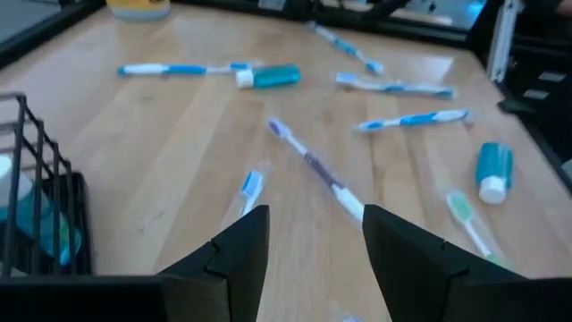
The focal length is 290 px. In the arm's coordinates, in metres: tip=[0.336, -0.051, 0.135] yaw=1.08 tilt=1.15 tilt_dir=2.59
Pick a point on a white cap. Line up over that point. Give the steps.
White cap: at (493, 184)
Spot straight below the gripper: below the picture
Offset right in the picture ≈ 0.221 m
Offset up in the picture ≈ 0.136 m
Picture right, in the arm's axes = (cos(yaw), sin(yaw)) = (cos(1.08), sin(1.08)) = (0.471, 0.882)
Picture up, in the arm's axes = (-sin(yaw), cos(yaw)) = (-0.882, 0.471)
Move = offset right × picture right + offset up × picture up = 0.221 × (0.471, 0.882) + 0.136 × (-0.882, 0.471) = (-0.016, 0.259) m
Goal = tip + move = (0.336, -0.051) + (-0.016, 0.259) = (0.320, 0.208) m
Distance to move = √((-0.016)² + 0.259²) = 0.259 m
Lined up already (within 0.02 m)? 0.259 ≥ 0.02, so no
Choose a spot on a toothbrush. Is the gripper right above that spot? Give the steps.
Toothbrush: at (374, 67)
Spot straight below the gripper: below the picture
Offset right in the picture ≈ 0.143 m
Offset up in the picture ≈ 0.384 m
Picture right, in the arm's axes = (cos(yaw), sin(yaw)) = (cos(1.08), sin(1.08)) = (0.471, 0.882)
Picture up, in the arm's axes = (-sin(yaw), cos(yaw)) = (-0.882, 0.471)
Move = offset right × picture right + offset up × picture up = 0.143 × (0.471, 0.882) + 0.384 × (-0.882, 0.471) = (-0.271, 0.307) m
Goal = tip + move = (0.336, -0.051) + (-0.271, 0.307) = (0.065, 0.256) m
Distance to move = √((-0.271)² + 0.307²) = 0.409 m
Lined up (within 0.02 m)? 0.409 ≥ 0.02, so no
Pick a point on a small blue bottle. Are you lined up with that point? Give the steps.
Small blue bottle: at (269, 76)
Spot straight below the gripper: below the picture
Offset right in the picture ≈ -0.024 m
Offset up in the picture ≈ 0.313 m
Picture right, in the arm's axes = (cos(yaw), sin(yaw)) = (cos(1.08), sin(1.08)) = (0.471, 0.882)
Picture up, in the arm's axes = (-sin(yaw), cos(yaw)) = (-0.882, 0.471)
Move = offset right × picture right + offset up × picture up = -0.024 × (0.471, 0.882) + 0.313 × (-0.882, 0.471) = (-0.287, 0.126) m
Goal = tip + move = (0.336, -0.051) + (-0.287, 0.126) = (0.049, 0.075) m
Distance to move = √((-0.287)² + 0.126²) = 0.313 m
Lined up (within 0.02 m)? 0.313 ≥ 0.02, so no
